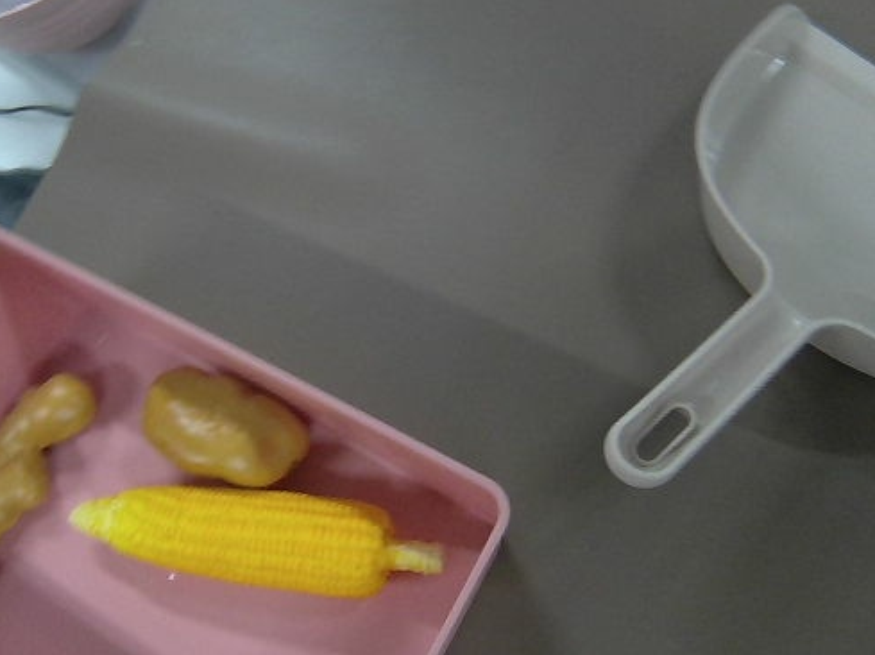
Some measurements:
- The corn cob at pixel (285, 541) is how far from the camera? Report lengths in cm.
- around 41.1 centimetres
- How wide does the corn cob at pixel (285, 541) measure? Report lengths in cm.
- around 4.6 centimetres
